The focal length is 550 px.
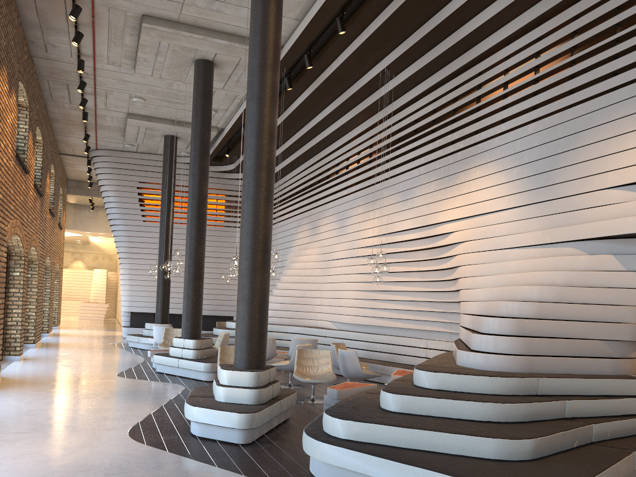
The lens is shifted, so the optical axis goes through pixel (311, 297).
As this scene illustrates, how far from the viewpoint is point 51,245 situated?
57.1 ft

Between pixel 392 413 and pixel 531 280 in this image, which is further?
pixel 531 280

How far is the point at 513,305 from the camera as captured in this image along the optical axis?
5.87 metres

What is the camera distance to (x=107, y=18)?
9.28m

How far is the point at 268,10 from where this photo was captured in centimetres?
624

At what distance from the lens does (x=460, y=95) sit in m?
8.62

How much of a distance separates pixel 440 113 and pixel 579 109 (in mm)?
3064

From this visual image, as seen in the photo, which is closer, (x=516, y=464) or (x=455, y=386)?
(x=516, y=464)

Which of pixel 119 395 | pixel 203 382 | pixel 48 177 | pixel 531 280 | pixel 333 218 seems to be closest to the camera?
pixel 531 280

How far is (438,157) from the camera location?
29.4 feet

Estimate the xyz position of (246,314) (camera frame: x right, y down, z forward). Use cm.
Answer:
(-74, 19, 621)

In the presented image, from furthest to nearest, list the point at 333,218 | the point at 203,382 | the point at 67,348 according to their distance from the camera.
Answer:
1. the point at 67,348
2. the point at 333,218
3. the point at 203,382

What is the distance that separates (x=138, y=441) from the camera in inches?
221

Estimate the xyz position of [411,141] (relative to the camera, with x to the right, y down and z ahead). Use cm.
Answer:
(182, -284, 998)

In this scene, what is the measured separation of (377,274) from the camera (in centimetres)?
928

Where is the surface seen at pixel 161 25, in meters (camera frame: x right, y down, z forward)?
(-2.52, -4.57, 9.19)

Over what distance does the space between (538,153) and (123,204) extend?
14.4 meters

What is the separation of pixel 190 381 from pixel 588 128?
7221 millimetres

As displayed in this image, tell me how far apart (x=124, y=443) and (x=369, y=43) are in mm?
7161

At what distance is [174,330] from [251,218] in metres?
7.00

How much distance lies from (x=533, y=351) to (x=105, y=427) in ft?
15.2

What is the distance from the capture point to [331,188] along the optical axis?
13.1m

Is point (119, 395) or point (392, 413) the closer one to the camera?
point (392, 413)
